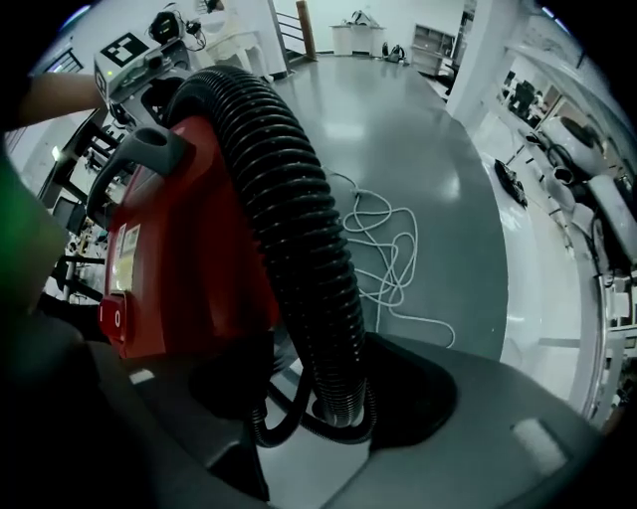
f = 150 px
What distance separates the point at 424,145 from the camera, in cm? 58.0 cm, roughly.
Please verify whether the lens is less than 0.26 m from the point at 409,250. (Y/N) N
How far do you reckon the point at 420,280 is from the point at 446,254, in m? My estimate is 0.146 m.
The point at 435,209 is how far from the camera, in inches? 18.8 in, roughly.
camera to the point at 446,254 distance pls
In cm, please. 42.9 cm, roughly.
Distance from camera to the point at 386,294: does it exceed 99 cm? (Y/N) N
